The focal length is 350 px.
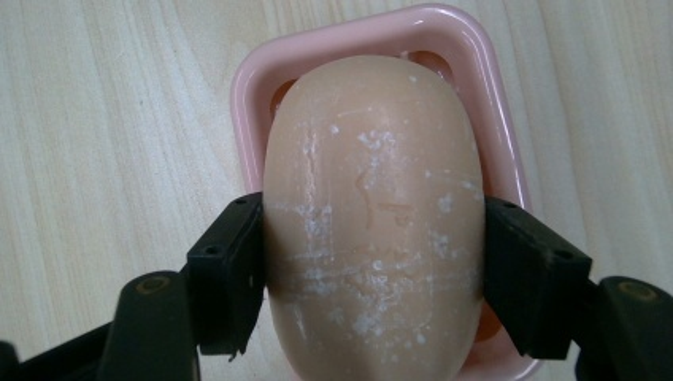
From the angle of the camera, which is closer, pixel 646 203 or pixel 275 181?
pixel 275 181

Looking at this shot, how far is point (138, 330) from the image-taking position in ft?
0.177

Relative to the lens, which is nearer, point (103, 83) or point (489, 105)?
point (489, 105)

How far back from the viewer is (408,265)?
0.232ft

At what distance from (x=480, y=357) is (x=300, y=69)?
0.340 ft

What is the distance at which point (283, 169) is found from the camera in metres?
0.077

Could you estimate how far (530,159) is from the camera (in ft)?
0.453

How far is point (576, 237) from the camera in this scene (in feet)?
0.451

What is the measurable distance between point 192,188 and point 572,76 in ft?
0.526

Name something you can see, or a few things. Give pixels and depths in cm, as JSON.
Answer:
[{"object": "pink rounded-rectangle plastic soap dish", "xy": [253, 96], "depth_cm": 10.9}]

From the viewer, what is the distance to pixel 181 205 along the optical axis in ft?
0.468

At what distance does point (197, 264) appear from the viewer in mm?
65

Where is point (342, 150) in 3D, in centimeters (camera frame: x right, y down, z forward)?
(0.1, -0.8, 7.2)

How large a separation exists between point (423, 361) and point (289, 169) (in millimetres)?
50

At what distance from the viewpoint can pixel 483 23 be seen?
138 millimetres

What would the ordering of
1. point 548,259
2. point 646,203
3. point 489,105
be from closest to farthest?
point 548,259, point 489,105, point 646,203

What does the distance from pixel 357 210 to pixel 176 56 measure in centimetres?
11.7

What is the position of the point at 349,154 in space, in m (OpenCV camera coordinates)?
(0.003, -0.007, 0.072)
